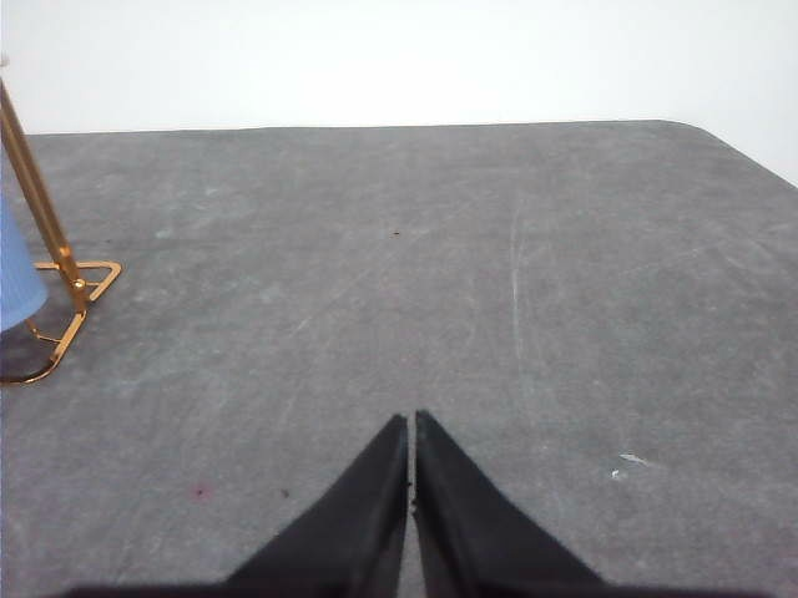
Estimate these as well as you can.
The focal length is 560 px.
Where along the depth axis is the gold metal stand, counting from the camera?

351 mm.

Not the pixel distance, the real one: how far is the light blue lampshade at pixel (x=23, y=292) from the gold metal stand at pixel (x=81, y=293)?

62 mm.

